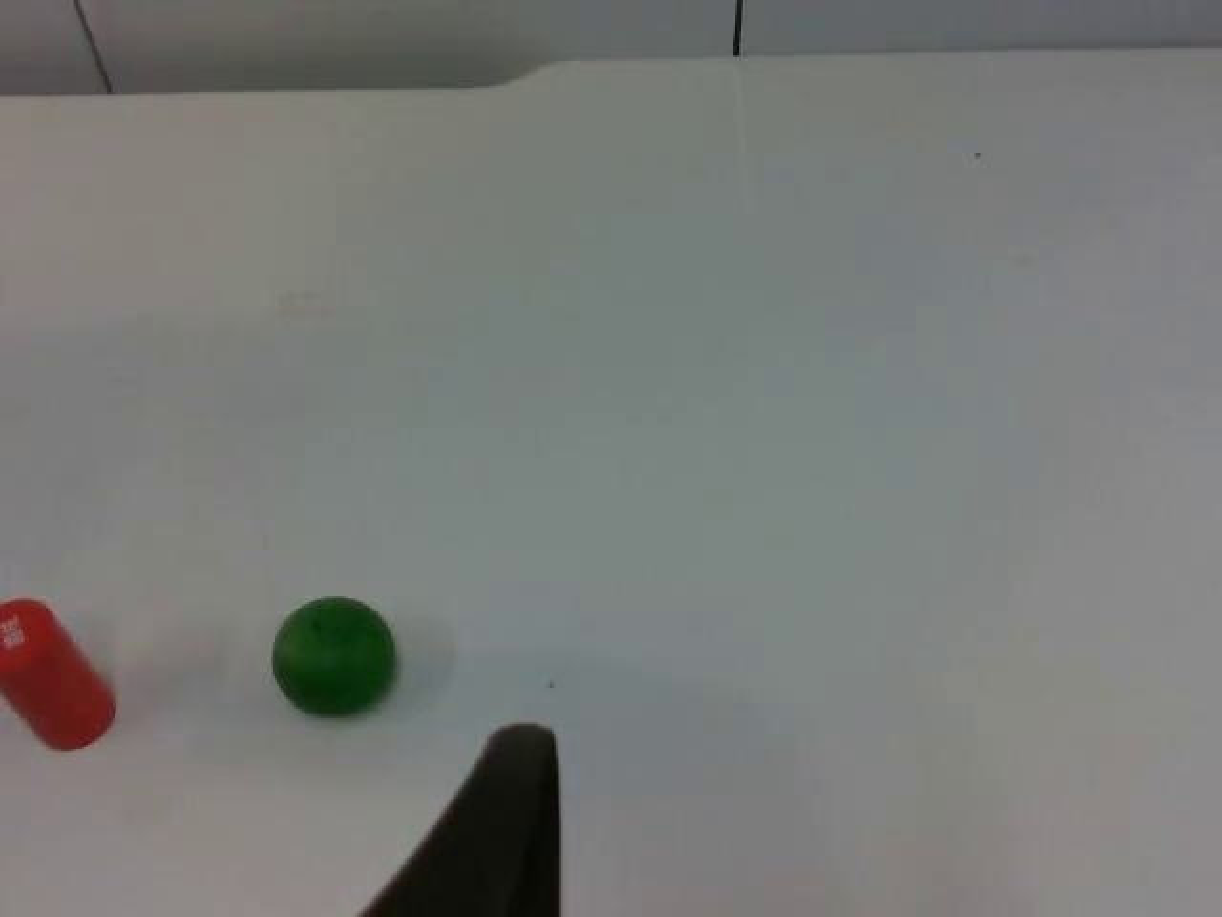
(1) Slicing the image top to bottom at a point between the cylinder at [52, 673] and the ball at [335, 656], would the cylinder at [52, 673] be in the left or right half?
[a] right [b] left
Solution: b
(2) To tow the cylinder at [52, 673] over to the ball at [335, 656], which way should the robot drag it, left or right?
[a] left [b] right
Solution: b
